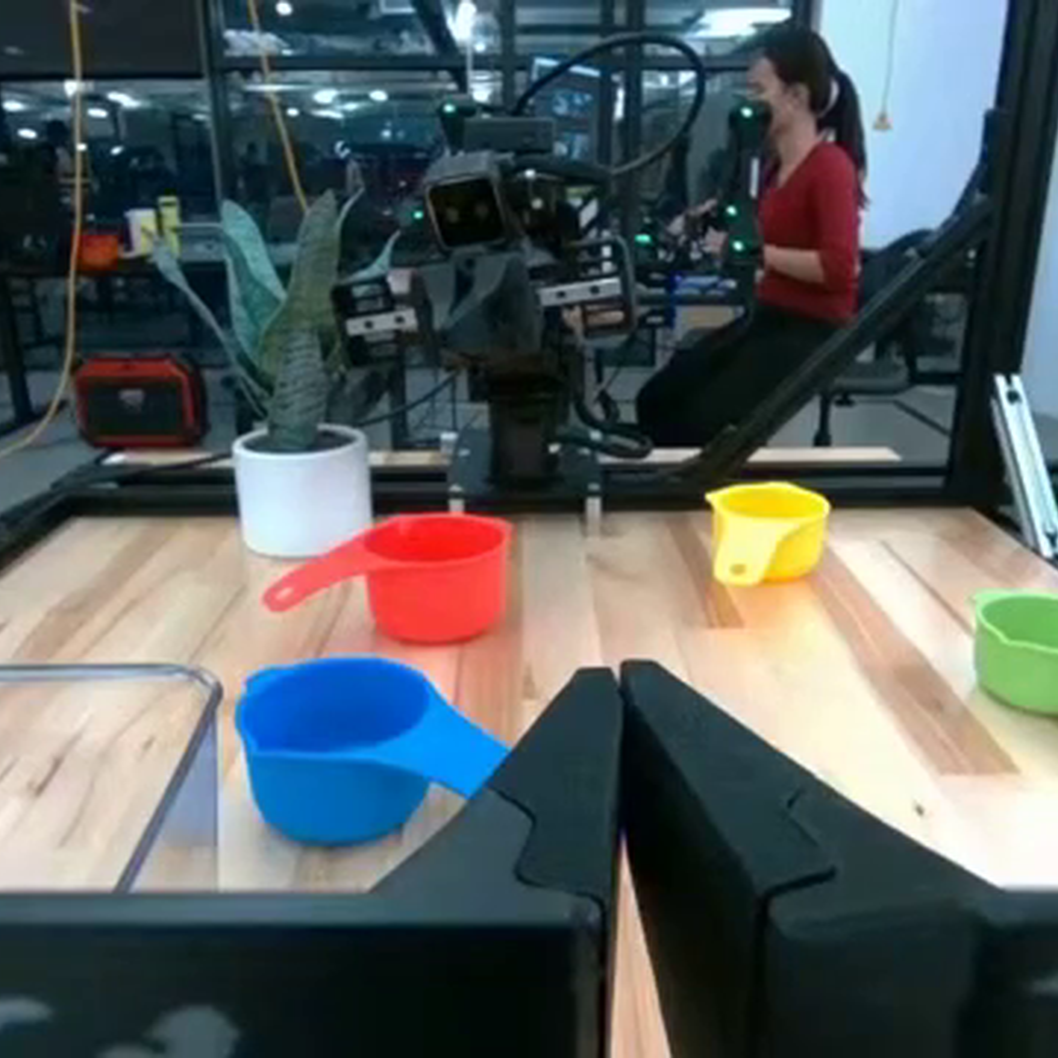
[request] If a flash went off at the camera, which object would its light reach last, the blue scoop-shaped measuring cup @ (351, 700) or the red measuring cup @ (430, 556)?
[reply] the red measuring cup
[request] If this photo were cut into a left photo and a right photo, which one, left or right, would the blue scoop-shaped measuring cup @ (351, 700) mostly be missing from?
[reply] right
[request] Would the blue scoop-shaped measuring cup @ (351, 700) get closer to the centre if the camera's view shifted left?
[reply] yes
